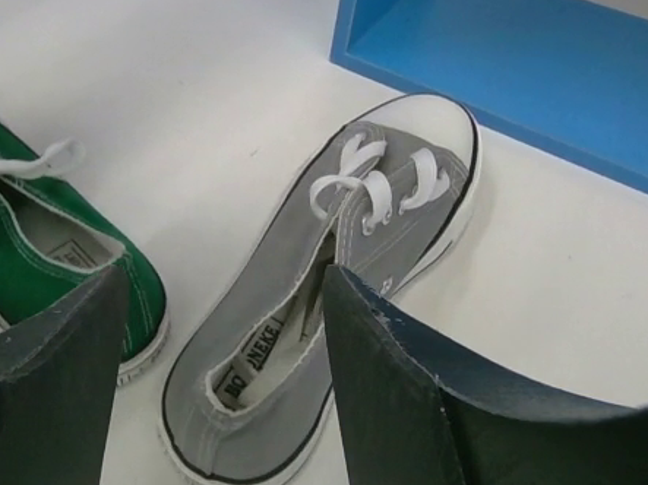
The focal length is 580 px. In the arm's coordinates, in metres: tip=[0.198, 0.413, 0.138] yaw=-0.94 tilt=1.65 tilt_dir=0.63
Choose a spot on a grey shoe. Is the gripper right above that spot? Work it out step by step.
Grey shoe: pixel (378, 205)
Spot straight below the gripper: (222, 380)
Gap right in the image ≈ 0.058 m
Gap up in the image ≈ 0.063 m
Image right, in the arm's axes = (cos(yaw), sin(yaw)) = (cos(-0.94), sin(-0.94)) = (0.590, -0.808)
Image up, in the arm's axes = (-sin(yaw), cos(yaw)) = (0.808, 0.590)
Move = gap right × image right + gap up × image up = 0.058 × (0.590, -0.808) + 0.063 × (0.808, 0.590) = (0.085, -0.010) m
Goal = tip + move = (0.198, 0.413) + (0.085, -0.010) = (0.283, 0.403) m
Distance to move = √(0.085² + (-0.010)²) = 0.086 m
Lined up (within 0.02 m)? 0.086 ≥ 0.02, so no
